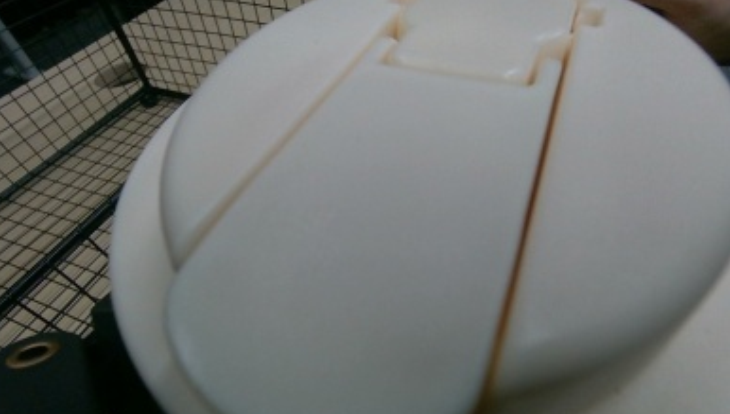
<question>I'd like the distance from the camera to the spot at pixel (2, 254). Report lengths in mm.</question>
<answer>271 mm from the camera.</answer>
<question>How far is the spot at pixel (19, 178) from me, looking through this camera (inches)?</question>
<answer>Approximately 12.6 in.</answer>
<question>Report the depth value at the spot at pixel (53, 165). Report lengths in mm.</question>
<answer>Close to 328 mm.</answer>
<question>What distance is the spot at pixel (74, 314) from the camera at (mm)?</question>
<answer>About 233 mm.</answer>
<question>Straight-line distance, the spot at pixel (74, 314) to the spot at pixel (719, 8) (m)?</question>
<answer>Looks like 0.481 m.</answer>
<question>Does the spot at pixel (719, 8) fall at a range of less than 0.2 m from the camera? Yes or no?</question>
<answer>no</answer>
